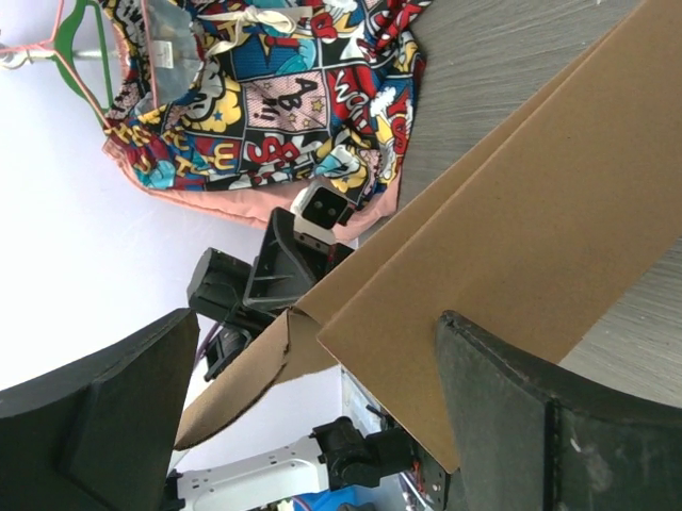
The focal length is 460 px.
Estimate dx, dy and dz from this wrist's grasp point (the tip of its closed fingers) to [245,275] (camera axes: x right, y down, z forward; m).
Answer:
(-0.094, 0.001, 0.345)

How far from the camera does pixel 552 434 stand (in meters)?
0.074

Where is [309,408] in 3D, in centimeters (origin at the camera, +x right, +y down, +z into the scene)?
(-6.8, 33.0, 98.8)

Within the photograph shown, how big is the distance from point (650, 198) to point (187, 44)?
2.008 feet

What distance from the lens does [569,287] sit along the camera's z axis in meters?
0.154

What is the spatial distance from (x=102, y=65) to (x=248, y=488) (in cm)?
63.3

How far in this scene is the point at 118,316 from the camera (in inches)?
31.43

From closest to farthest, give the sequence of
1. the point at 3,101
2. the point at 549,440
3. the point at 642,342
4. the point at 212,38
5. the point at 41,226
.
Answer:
the point at 549,440 < the point at 642,342 < the point at 212,38 < the point at 3,101 < the point at 41,226

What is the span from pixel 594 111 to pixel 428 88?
42.3 centimetres

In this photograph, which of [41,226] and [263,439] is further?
[263,439]

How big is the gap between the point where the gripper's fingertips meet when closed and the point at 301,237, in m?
0.324

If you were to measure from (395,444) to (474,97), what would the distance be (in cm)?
48.3

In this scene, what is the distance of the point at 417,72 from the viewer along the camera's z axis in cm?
56.5

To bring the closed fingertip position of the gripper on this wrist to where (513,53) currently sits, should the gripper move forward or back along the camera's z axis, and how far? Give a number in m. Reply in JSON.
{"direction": "forward", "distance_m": 0.272}

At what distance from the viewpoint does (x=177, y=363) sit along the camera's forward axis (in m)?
0.127

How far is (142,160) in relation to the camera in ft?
2.176

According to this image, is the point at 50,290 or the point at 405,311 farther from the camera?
the point at 50,290

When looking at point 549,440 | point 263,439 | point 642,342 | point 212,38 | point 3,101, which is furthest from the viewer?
point 263,439

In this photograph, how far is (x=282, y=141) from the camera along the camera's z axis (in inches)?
26.86

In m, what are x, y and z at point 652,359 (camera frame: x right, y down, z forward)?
(0.217, 0.073, 0.327)

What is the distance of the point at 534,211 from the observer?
156 millimetres

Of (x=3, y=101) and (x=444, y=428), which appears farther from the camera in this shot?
(x=3, y=101)

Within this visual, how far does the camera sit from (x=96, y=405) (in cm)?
8.1

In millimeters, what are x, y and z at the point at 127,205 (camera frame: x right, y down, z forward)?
(-361, -84, 763)

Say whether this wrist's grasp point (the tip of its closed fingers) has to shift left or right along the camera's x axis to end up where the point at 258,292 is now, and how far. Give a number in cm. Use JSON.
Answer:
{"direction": "left", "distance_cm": 6.5}

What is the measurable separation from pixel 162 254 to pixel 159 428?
74.2 centimetres
